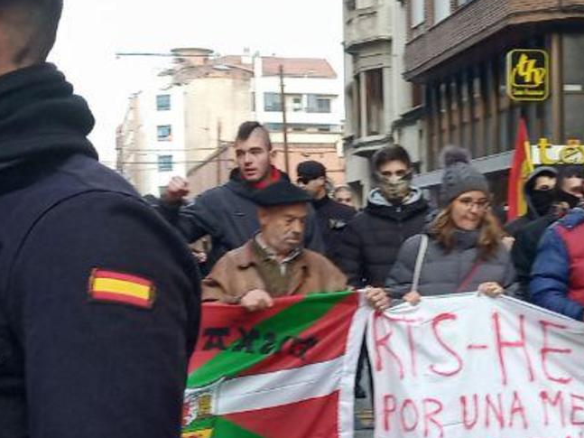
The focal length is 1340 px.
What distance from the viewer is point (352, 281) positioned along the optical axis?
9377 millimetres

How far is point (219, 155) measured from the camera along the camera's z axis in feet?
247

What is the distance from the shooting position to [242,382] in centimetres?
623

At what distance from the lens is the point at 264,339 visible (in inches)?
246

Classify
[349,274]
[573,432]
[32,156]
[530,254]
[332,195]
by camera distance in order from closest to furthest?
1. [32,156]
2. [573,432]
3. [530,254]
4. [349,274]
5. [332,195]

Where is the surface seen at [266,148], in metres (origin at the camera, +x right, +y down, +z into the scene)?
(-0.13, -0.38, 7.45)

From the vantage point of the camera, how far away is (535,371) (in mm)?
6098

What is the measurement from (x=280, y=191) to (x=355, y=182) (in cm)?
4603

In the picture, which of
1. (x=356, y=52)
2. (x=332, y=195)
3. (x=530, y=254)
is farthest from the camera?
(x=356, y=52)

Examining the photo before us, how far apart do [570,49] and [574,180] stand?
62.7 ft

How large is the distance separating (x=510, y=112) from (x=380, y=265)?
21.6 metres

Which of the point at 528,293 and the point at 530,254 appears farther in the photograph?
the point at 530,254

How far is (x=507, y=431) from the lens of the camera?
19.8 ft

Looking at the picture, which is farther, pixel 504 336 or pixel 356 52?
pixel 356 52

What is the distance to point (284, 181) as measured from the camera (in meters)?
6.42

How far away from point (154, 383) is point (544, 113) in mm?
27359

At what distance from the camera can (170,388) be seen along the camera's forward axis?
162 centimetres

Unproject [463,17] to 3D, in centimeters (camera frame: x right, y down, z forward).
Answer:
(411, -480, 3206)

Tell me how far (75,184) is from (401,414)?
4.51m

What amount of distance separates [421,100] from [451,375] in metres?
35.2

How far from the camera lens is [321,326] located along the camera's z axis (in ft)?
20.8

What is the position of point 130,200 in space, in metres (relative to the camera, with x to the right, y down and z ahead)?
(-0.20, -0.02, 1.71)

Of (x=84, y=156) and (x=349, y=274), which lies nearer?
(x=84, y=156)
